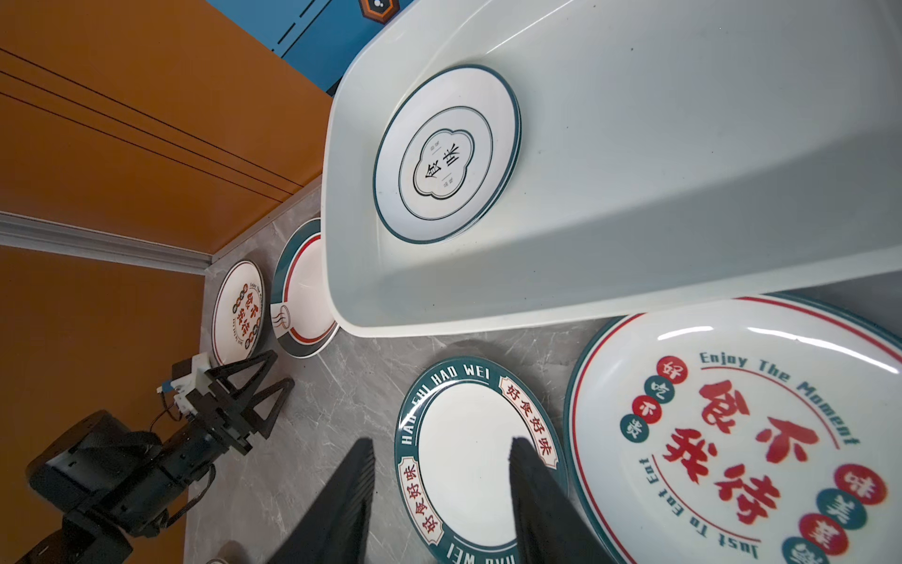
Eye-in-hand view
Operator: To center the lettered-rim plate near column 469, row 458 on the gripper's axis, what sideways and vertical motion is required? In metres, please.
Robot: 0.03 right, 0.20 down
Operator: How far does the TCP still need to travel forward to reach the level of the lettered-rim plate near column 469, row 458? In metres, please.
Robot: 0.14
